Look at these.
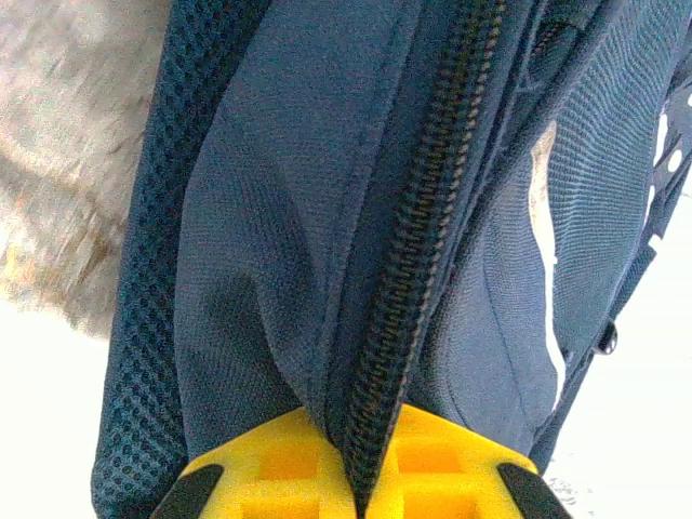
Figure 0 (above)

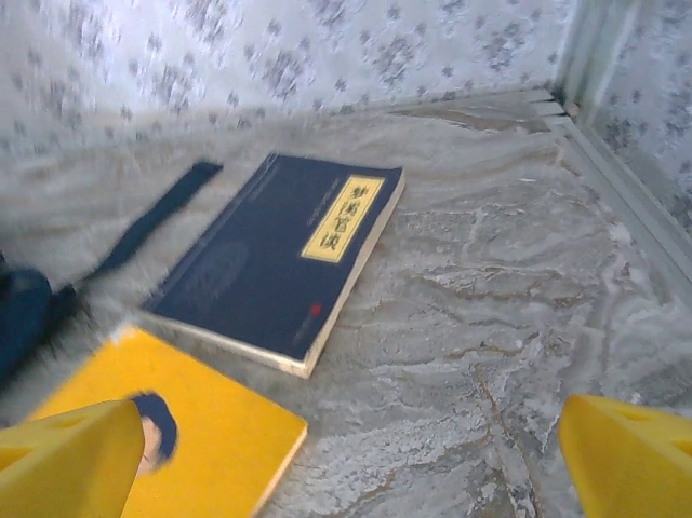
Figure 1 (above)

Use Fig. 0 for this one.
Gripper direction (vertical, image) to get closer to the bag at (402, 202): up.
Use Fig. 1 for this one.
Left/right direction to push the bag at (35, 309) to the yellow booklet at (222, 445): right.
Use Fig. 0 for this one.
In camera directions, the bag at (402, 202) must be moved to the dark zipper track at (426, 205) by 3mm to the right, 1mm down and 1mm back.
